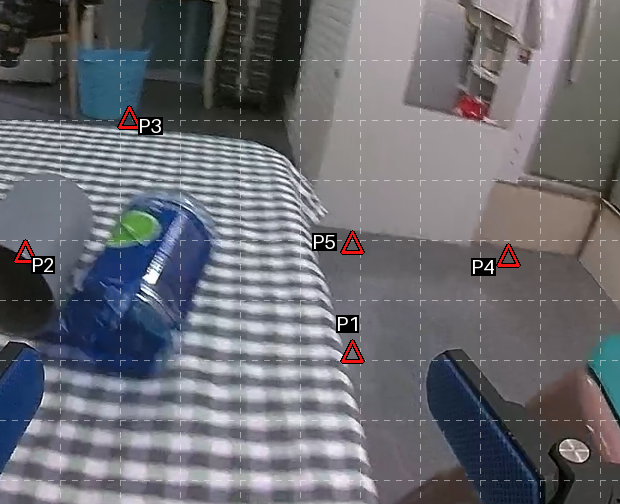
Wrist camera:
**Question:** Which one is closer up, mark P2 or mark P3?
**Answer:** Mark P2

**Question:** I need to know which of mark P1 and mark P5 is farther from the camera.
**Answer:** Mark P5

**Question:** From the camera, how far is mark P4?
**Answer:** ~1.63 m

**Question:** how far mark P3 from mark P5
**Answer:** ~1.27 m

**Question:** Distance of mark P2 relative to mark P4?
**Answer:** ~1.68 m

